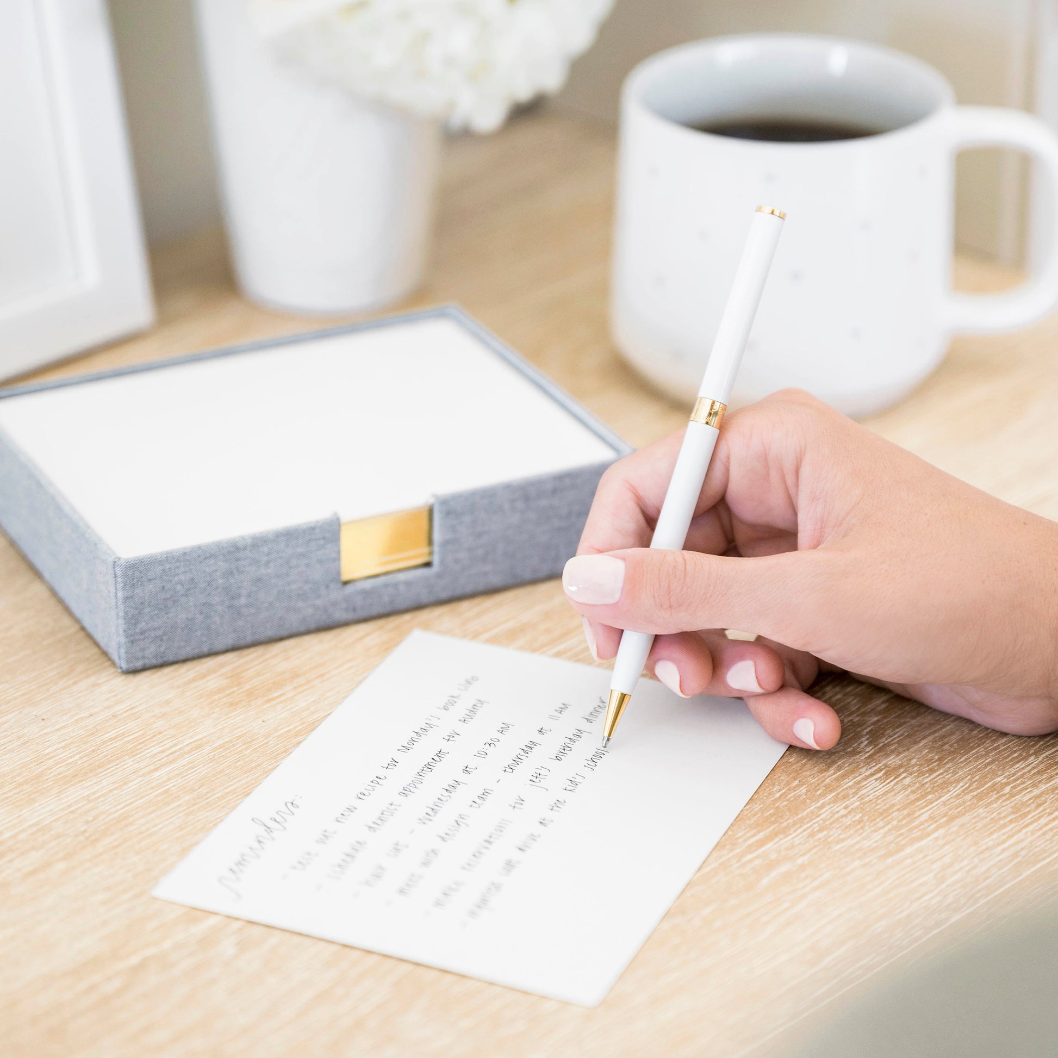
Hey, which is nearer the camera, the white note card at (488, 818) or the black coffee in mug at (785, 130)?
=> The white note card
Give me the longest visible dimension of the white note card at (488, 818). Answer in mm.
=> Approximately 137 mm
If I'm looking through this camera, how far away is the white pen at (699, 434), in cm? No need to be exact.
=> Approximately 46 cm
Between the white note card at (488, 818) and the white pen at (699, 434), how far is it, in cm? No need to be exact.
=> Approximately 10 cm
